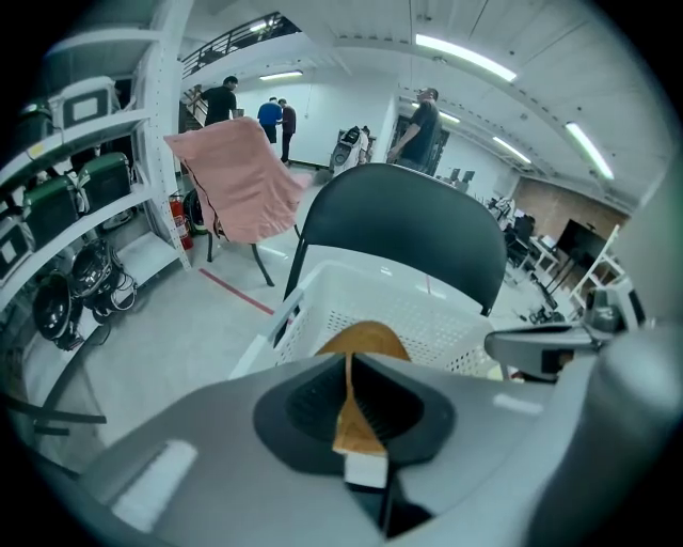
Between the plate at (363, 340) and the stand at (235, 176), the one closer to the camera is the plate.
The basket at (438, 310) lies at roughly 26.6 cm from the camera.
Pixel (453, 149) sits 359.6 cm from the camera.
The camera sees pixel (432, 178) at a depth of 26.3 cm.
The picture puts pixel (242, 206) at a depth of 65.4 cm.
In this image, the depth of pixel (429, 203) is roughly 27.0 cm.
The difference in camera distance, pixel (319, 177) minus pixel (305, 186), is 230.1 cm.
